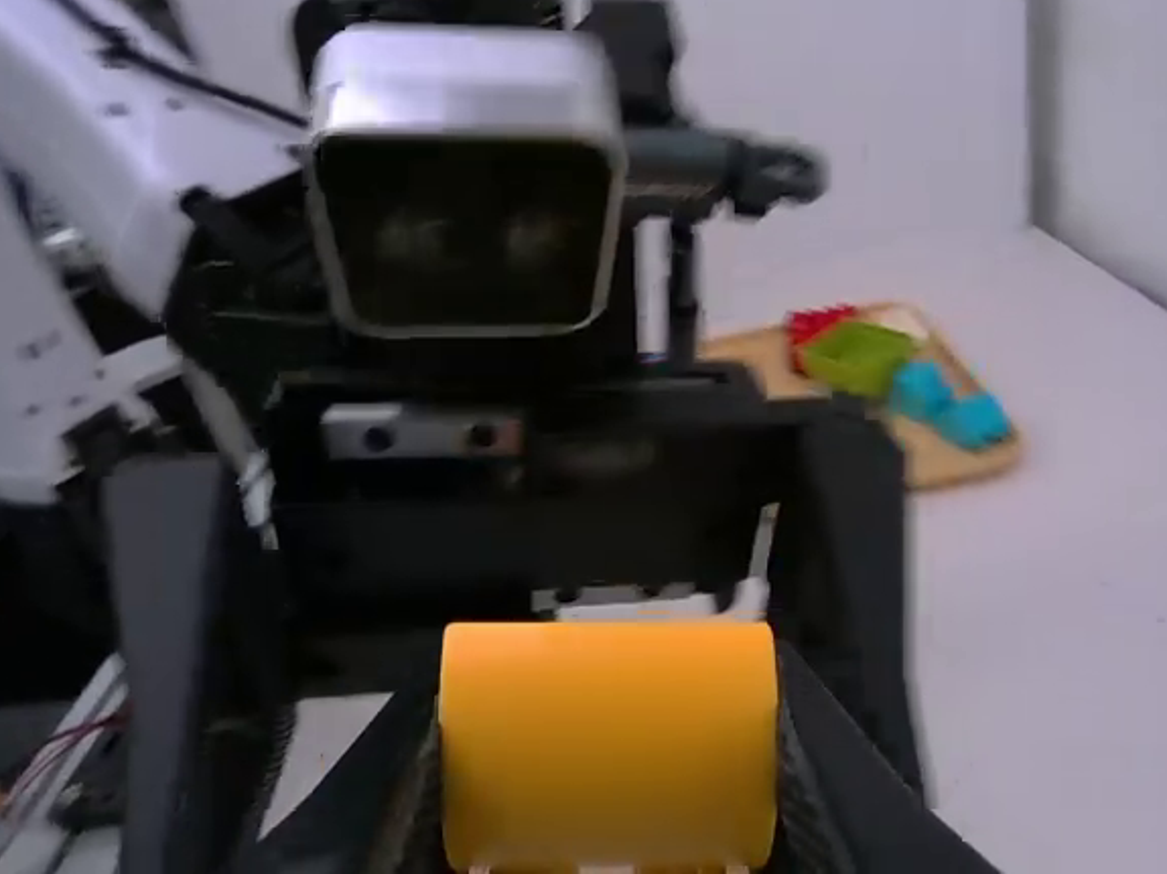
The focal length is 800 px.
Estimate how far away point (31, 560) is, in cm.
37.9
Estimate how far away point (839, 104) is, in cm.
77.9
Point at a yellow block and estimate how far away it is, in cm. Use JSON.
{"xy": [607, 743], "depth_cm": 7.1}
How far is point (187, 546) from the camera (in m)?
0.117
